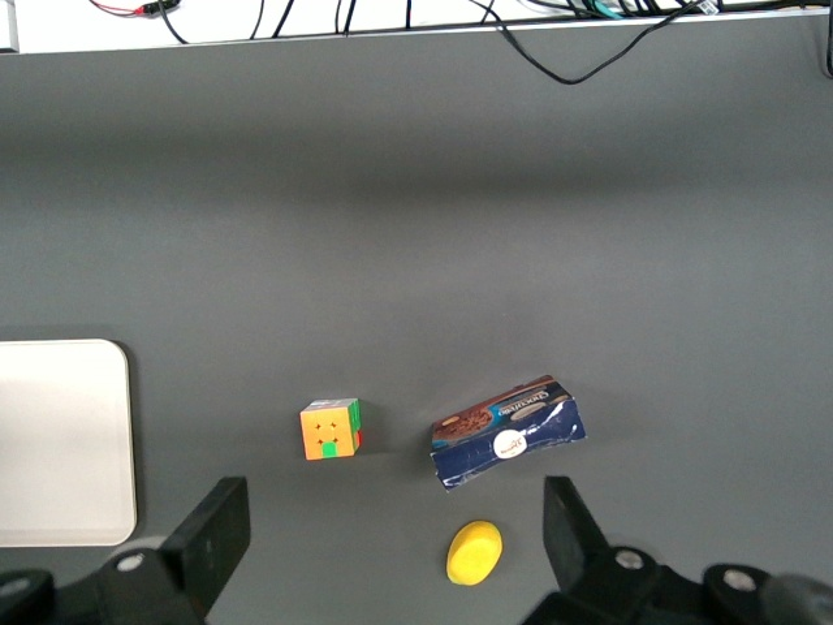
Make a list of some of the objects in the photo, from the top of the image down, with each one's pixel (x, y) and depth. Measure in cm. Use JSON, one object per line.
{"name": "toy puzzle cube", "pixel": [331, 429], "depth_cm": 56.7}
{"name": "yellow lemon", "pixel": [475, 550], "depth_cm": 60.5}

